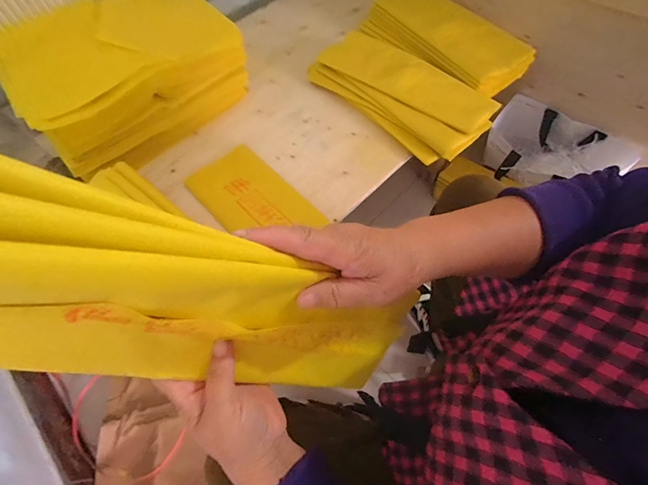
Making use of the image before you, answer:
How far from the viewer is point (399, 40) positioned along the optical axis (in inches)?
30.25

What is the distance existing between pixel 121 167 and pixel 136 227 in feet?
1.635

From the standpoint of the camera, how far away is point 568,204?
0.298 metres

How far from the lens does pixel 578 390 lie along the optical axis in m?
0.204

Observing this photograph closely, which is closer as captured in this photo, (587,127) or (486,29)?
(486,29)

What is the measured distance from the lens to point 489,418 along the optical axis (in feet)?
0.734

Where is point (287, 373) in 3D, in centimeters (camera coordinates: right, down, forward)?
(-3.2, 11.7, 31.2)

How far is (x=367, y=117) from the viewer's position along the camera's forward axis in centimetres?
68.2

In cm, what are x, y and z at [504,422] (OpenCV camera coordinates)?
(11.0, 10.9, 21.2)

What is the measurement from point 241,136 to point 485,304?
20.86 inches

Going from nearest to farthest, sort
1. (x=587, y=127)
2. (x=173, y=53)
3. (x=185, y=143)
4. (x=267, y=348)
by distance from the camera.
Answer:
1. (x=267, y=348)
2. (x=173, y=53)
3. (x=185, y=143)
4. (x=587, y=127)

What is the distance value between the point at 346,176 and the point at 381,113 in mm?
151

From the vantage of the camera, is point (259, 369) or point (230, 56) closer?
point (259, 369)

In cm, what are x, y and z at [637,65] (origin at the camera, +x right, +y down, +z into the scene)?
(62.0, -35.0, 68.9)

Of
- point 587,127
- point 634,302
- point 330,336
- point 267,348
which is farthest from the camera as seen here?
point 587,127

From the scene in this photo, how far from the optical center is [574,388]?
0.206 m

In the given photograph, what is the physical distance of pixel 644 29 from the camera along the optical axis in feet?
2.064

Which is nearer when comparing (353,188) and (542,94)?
(353,188)

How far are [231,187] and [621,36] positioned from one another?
79.3cm

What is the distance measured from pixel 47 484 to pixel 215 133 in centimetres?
72.6

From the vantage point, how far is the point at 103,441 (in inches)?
30.91

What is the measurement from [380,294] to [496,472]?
0.418 feet

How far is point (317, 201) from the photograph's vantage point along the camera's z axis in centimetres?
60.3
